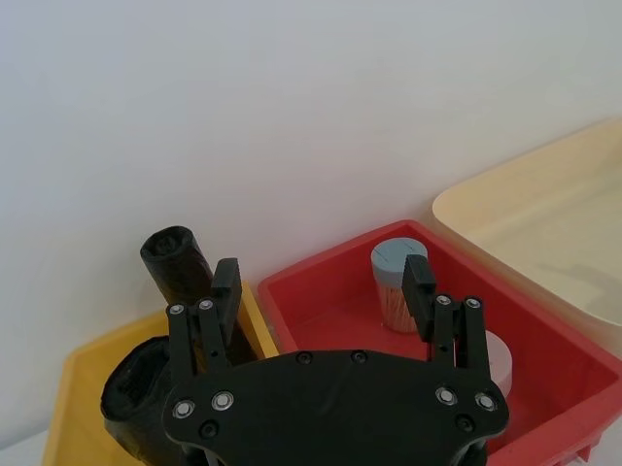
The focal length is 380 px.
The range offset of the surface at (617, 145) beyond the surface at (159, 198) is 0.21 meters.
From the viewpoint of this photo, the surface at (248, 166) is 0.35 meters away.
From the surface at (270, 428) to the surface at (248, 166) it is 0.28 meters.
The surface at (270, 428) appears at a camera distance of 0.10 meters.
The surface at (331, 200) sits 0.40 meters from the camera.
